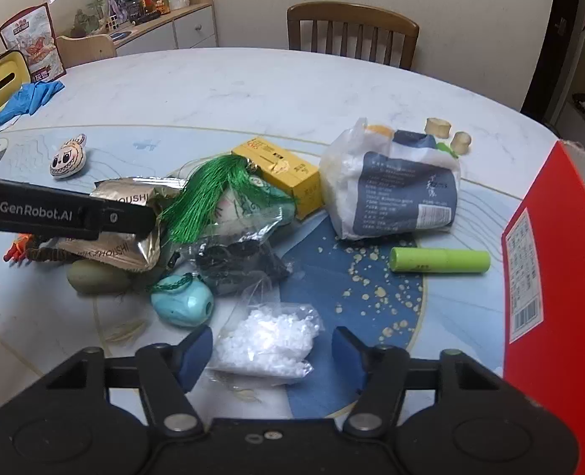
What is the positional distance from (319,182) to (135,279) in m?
0.152

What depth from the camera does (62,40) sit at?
552mm

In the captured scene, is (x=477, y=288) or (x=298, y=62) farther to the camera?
(x=298, y=62)

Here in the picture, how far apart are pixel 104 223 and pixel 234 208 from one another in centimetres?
8.2

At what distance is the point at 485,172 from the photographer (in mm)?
296

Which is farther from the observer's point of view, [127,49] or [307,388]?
[127,49]

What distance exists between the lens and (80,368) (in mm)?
70

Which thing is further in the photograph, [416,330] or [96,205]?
[416,330]

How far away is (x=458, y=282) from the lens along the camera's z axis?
20.7 cm

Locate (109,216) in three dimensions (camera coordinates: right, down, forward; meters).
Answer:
(-0.093, -0.012, 0.141)

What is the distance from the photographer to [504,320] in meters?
0.187

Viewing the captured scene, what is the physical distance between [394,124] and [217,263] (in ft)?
0.911

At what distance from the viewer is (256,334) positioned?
15.3 cm

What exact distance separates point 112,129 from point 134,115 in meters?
0.038

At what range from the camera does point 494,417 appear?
5.0cm

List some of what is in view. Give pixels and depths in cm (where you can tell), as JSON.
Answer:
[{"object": "red open box", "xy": [553, 275]}, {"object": "teal stone", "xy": [182, 303], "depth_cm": 17.0}, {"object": "green tube", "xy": [440, 261], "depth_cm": 20.1}]

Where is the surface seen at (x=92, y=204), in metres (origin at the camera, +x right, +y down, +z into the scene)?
(-0.093, -0.017, 0.125)

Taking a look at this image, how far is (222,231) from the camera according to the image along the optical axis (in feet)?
0.583
